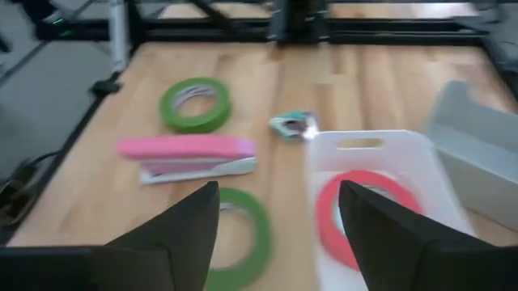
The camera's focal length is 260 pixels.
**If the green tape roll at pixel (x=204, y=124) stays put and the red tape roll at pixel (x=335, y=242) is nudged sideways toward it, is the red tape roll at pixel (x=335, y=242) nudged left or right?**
left

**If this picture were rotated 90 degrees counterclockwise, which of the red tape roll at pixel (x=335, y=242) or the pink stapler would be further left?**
the pink stapler

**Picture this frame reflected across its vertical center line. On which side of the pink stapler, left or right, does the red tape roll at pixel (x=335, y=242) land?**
left

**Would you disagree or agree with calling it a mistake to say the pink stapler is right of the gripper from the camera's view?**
agree

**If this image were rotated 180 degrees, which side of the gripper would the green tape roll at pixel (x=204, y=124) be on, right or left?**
right

